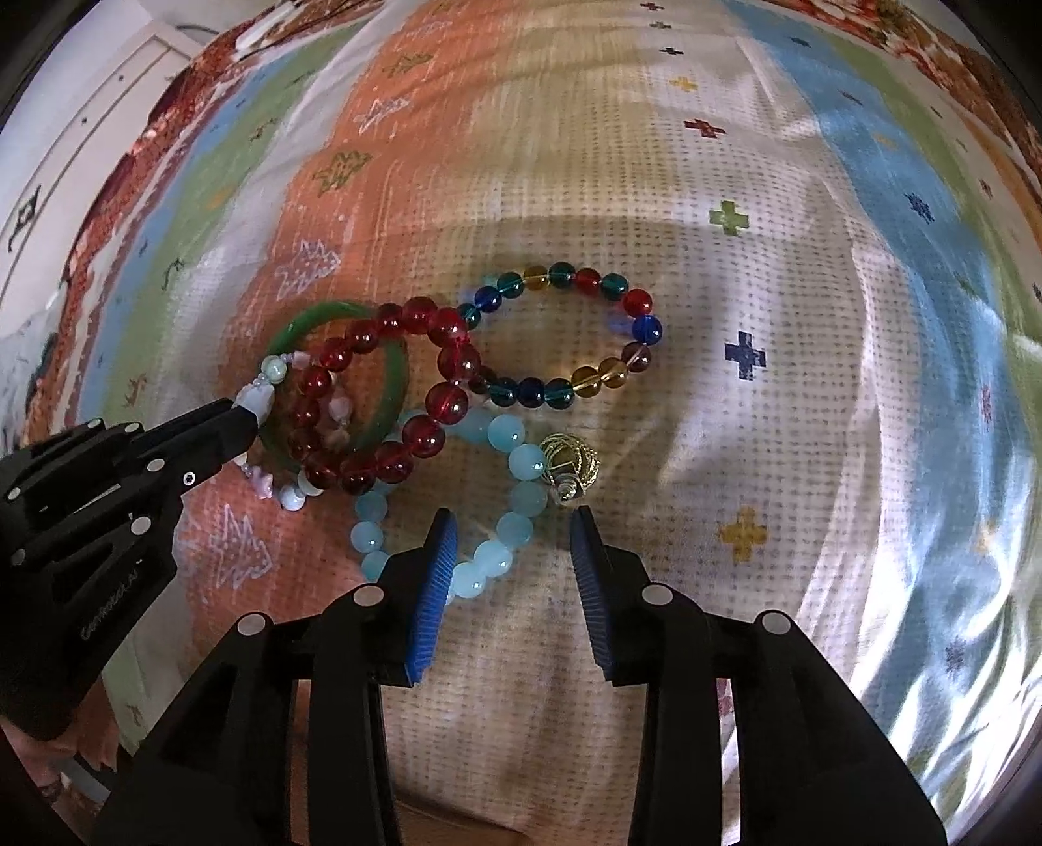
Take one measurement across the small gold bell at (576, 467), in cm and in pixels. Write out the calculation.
Real size ≈ 1.6 cm
Endpoints: (546, 469), (598, 466)
Size in pixels = sqrt((598 - 546)^2 + (469 - 466)^2) = 52 px
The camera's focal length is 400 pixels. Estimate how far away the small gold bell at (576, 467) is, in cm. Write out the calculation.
Depth = focal length * real size / size in pixels = 400 * 1.6 / 52 = 12.3 cm
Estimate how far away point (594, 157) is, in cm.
14.1
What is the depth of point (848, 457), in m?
0.097
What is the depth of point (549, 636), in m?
0.109
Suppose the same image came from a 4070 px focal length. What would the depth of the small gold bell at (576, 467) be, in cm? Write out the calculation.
Depth = focal length * real size / size in pixels = 4070 * 1.6 / 52 = 125.2 cm
